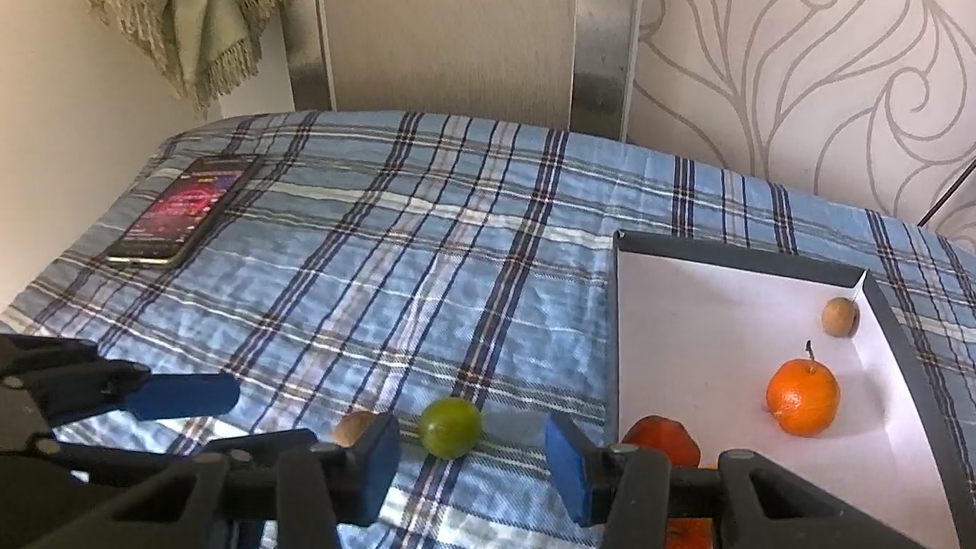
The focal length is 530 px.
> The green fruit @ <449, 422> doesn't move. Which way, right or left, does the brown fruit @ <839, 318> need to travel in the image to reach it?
Left
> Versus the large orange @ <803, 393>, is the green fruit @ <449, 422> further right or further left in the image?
Left
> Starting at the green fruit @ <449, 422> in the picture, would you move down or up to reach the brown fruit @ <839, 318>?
Up
